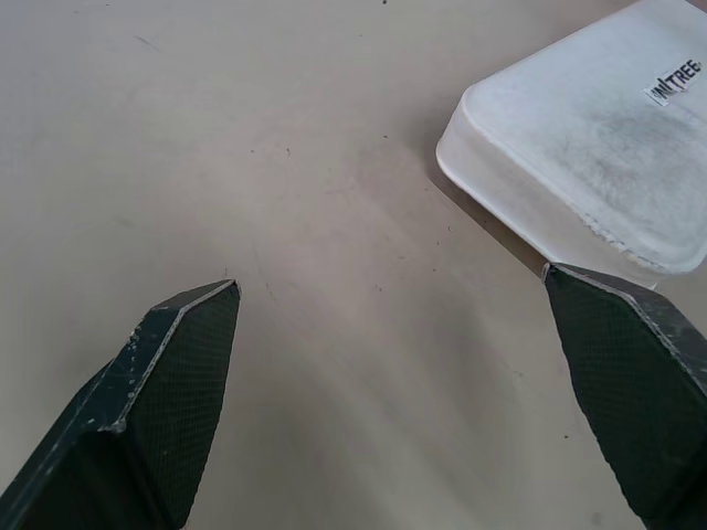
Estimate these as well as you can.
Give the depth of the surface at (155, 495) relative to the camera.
6.2 cm
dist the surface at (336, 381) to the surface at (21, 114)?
13.0 cm
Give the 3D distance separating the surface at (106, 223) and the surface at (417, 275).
9.2 cm
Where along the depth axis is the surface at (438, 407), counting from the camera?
11.6 cm
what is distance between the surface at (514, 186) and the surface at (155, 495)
11.9 cm
